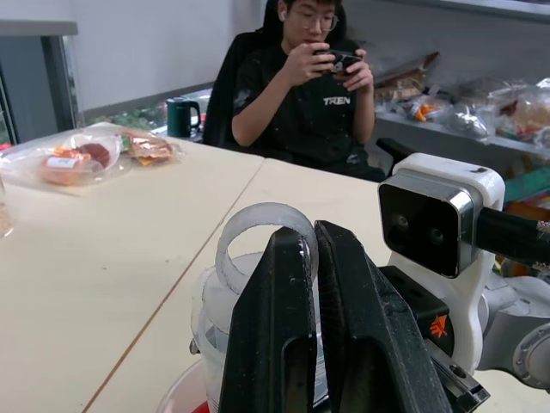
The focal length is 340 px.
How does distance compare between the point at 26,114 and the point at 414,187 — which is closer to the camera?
the point at 414,187

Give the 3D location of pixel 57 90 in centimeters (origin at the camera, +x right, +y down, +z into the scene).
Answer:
(-55.0, -29.8, 84.9)

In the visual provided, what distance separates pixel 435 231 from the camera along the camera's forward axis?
0.143 m

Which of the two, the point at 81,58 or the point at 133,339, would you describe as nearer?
the point at 133,339

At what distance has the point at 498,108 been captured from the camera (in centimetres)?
136.8

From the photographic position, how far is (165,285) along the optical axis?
359 millimetres

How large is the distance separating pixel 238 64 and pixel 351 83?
356 millimetres

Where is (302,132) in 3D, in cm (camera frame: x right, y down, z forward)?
(8.5, -23.0, 103.6)

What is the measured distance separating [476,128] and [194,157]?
123.1cm

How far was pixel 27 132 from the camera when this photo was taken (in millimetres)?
898

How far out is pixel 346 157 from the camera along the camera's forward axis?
1063 mm

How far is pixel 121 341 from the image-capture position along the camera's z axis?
295 mm

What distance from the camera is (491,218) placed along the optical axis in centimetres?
13.1

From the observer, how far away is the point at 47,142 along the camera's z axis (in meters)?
0.506

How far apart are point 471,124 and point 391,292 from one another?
1560 millimetres

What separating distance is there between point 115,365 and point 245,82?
33.64 inches

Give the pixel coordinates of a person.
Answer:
[314,77]

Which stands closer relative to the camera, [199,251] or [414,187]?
[414,187]
